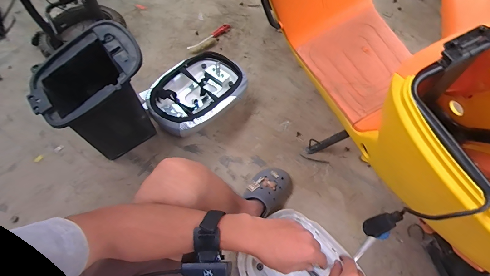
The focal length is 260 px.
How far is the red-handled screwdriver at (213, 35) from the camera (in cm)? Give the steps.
Edges: (187, 49), (230, 25)
True size across the line of sight ≈ 21.9 cm
Size in pixels = √((230 − 187)² + (49 − 25)²) = 49 px
Distance = focal length × true size / size in pixels = 260 × 21.9 / 49 = 116.2 cm
